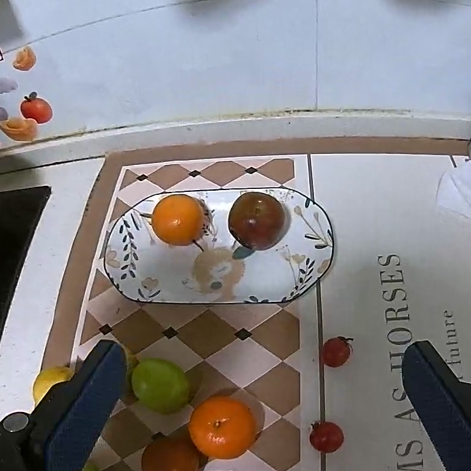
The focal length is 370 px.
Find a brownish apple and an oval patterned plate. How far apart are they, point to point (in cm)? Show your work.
Brownish apple: pixel (257, 217), depth ≈ 40.9 cm
Oval patterned plate: pixel (206, 271), depth ≈ 43.7 cm
Gap in the image plane ≈ 8.6 cm
Depth gap = 43.7 − 40.9 = 2.8 cm
Straight-line distance = √(gap in the image plane² + depth gap²) = √(8.6² + 2.8²) = 9.0 cm
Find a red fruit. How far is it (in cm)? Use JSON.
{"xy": [326, 437], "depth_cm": 31.0}
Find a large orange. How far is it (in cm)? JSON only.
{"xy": [223, 423], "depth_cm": 30.5}
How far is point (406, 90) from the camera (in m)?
0.484
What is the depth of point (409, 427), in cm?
32.5
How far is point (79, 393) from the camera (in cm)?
7.9
